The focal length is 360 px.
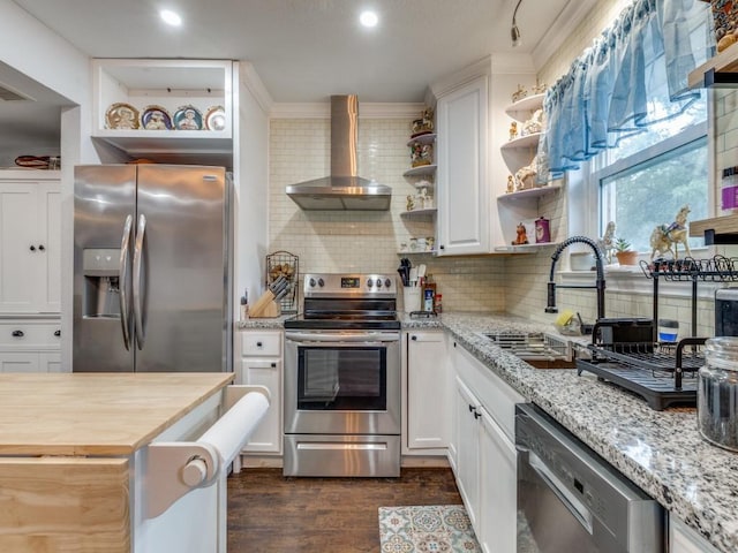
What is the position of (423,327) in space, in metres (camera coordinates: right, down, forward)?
(0.35, 0.33, 2.32)

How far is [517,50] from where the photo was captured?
7.53ft

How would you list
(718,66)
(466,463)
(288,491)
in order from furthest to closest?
(288,491) > (466,463) > (718,66)

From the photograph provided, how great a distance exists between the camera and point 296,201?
2.70 m

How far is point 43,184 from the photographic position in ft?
9.27

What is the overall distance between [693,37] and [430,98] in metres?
1.88

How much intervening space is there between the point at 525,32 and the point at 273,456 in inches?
120

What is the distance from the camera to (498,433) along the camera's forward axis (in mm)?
1293

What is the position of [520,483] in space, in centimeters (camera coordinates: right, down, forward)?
(44, 60, 104)

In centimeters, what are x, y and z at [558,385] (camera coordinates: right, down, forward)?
(53, 30, 101)

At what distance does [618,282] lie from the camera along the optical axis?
1.63m

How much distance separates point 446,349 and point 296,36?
2120 mm

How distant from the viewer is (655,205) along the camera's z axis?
152cm

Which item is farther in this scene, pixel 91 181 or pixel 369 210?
pixel 369 210

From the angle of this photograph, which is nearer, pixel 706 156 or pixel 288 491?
pixel 706 156

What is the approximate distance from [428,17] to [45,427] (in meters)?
2.35

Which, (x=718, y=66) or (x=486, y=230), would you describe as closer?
(x=718, y=66)

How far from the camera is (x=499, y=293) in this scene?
2988mm

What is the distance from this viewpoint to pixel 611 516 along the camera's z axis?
621 mm

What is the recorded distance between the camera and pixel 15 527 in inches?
26.0

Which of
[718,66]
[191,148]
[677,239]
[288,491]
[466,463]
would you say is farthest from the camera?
[191,148]

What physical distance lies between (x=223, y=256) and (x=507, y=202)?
184 cm

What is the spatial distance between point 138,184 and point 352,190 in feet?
4.19
